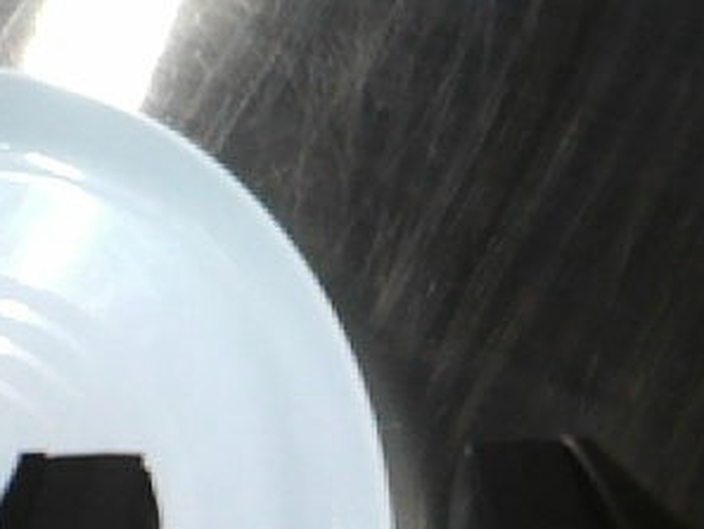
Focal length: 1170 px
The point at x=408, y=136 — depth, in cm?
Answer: 24.2
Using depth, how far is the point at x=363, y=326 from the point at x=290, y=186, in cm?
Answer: 3.4
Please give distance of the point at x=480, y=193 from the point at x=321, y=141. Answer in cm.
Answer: 3.5
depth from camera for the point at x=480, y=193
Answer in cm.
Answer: 23.5
